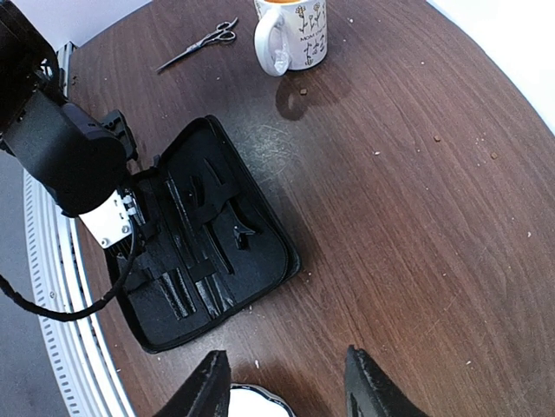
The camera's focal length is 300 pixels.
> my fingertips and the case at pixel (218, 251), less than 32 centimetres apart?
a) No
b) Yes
b)
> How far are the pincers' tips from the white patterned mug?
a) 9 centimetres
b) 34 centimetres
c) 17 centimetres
b)
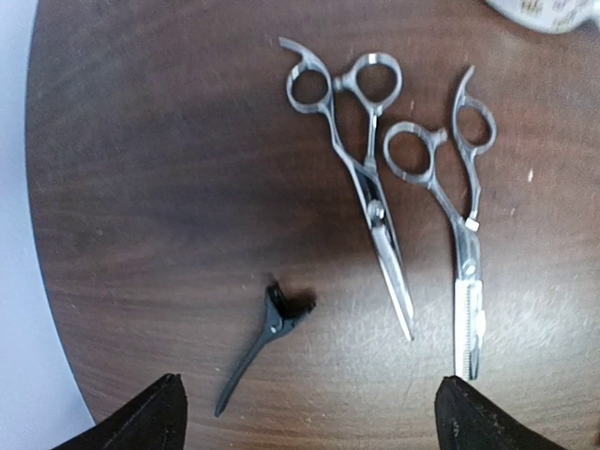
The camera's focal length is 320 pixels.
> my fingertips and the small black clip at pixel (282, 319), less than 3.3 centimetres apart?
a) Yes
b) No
b)
